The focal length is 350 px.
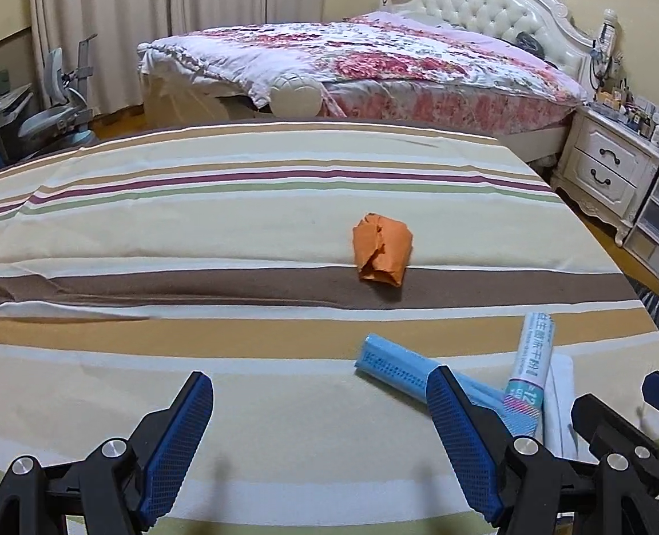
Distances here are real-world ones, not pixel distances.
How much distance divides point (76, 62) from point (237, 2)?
132.6 cm

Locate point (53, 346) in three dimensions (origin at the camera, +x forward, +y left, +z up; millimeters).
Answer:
(145, 151, -41)

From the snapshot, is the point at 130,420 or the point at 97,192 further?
the point at 97,192

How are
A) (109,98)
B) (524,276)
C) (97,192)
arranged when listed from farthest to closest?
(109,98) → (97,192) → (524,276)

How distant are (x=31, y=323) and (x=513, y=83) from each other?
1.334 meters

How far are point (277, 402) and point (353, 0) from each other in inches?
137.28

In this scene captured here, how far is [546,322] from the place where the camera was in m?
0.159

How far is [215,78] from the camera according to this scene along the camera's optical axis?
70.5 centimetres

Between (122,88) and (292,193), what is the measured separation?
275.7cm

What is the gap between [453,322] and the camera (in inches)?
6.92

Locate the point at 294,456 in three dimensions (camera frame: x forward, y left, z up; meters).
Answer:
(0.122, 0.013, -0.073)

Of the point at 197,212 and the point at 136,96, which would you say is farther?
the point at 136,96

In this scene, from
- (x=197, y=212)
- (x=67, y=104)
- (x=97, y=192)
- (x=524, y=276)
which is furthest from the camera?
(x=67, y=104)

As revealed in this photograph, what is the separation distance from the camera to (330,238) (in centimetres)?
22.2

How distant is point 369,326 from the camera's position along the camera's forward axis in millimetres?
173

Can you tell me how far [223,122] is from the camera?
380 millimetres

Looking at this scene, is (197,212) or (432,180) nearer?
(197,212)

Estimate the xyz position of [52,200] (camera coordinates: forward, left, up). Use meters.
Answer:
(0.254, 0.262, 0.069)

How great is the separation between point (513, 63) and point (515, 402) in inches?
66.25

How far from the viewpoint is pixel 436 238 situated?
229 mm

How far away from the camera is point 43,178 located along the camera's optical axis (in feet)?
0.957

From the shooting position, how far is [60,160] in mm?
326

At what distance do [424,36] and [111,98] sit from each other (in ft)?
7.397
